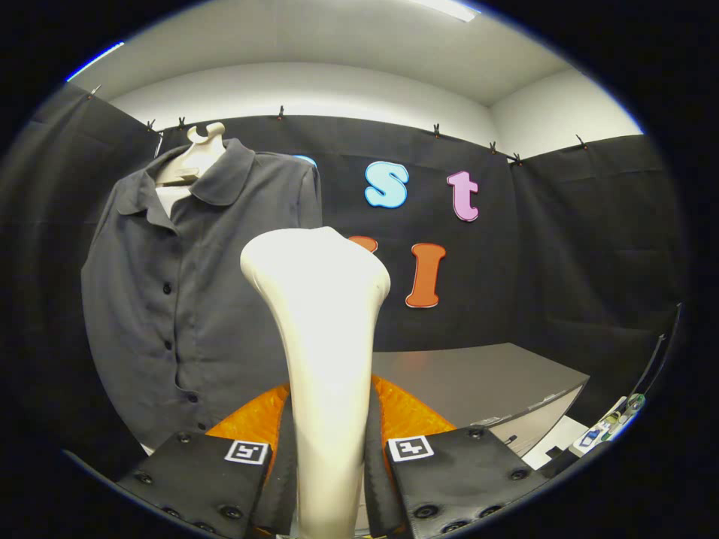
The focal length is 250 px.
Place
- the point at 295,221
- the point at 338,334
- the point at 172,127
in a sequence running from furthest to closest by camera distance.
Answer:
the point at 172,127, the point at 295,221, the point at 338,334

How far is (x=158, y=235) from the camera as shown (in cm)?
28.8

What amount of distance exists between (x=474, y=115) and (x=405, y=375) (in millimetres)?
2757

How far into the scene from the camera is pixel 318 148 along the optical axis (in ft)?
3.371

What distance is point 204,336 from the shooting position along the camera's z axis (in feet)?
0.984

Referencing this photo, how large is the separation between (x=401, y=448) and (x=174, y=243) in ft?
1.295

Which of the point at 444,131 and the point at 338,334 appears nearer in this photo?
the point at 338,334

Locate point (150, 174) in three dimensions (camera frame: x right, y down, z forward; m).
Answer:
(-0.364, -0.205, 0.288)

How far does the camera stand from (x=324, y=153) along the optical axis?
3.383 feet

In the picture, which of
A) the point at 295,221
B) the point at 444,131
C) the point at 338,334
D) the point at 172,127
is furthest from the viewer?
the point at 444,131

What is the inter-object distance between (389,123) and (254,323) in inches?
51.72

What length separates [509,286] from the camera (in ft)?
3.925

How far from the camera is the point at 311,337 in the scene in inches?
4.37

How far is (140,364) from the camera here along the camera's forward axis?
0.262 m

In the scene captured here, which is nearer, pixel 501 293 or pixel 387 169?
pixel 387 169

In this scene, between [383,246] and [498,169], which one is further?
[498,169]

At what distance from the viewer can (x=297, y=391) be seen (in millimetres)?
100

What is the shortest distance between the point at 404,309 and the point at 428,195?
63.0 cm

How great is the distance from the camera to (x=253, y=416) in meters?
0.083

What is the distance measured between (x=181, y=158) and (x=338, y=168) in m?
0.803

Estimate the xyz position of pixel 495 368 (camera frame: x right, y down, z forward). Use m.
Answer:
(0.319, 0.252, 0.459)

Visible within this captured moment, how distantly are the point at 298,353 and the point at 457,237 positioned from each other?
1180mm

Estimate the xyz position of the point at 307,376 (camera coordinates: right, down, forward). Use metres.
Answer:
(-0.023, 0.057, 0.102)
